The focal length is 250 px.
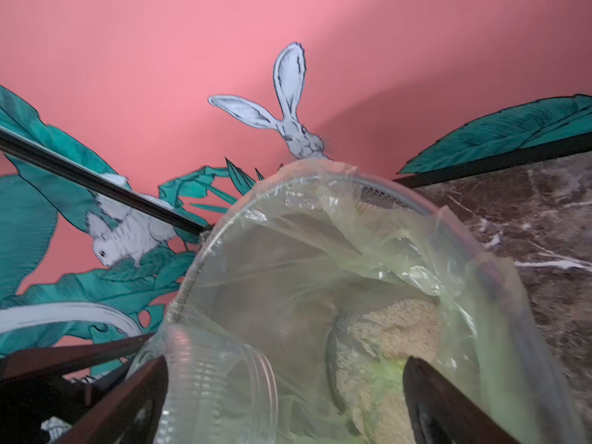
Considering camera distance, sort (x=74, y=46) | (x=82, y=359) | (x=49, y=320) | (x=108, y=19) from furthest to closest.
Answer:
(x=49, y=320)
(x=74, y=46)
(x=108, y=19)
(x=82, y=359)

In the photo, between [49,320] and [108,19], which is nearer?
[108,19]

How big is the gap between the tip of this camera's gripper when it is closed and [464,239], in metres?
0.096

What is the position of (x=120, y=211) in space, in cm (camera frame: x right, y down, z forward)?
(-48.5, -2.5, 66.2)

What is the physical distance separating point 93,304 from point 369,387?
64.9 cm

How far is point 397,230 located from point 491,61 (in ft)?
0.858

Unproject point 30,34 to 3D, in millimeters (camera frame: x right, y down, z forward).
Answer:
(-356, -234, 319)

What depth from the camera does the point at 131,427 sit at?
0.239ft

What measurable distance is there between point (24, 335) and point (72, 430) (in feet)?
2.262

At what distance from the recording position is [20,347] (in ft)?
1.564

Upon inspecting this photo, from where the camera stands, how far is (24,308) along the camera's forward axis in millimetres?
489

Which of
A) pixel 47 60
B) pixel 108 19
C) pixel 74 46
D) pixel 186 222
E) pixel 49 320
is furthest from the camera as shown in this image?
pixel 186 222

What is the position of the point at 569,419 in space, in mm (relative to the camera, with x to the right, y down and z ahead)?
(87, 59, 82)

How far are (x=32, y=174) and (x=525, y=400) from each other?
0.819 metres

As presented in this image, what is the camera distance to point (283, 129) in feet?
1.355

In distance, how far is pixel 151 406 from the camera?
8.0 cm

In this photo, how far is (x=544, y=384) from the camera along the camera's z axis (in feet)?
0.287

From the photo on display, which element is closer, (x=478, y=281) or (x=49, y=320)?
(x=478, y=281)

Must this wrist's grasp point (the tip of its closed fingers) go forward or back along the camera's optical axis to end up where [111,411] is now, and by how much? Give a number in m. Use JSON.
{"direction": "back", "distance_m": 0.031}

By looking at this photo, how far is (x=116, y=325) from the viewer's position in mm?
617

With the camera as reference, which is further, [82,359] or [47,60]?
[47,60]

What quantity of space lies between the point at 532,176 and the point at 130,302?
0.866m

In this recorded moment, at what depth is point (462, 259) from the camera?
11.7cm

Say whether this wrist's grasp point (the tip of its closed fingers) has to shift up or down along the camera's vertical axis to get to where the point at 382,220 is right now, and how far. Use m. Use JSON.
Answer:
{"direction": "up", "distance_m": 0.054}

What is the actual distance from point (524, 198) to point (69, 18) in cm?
62.2

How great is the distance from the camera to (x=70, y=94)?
400 millimetres

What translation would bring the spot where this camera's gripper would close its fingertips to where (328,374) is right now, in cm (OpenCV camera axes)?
(5.4, 17.0, 29.2)
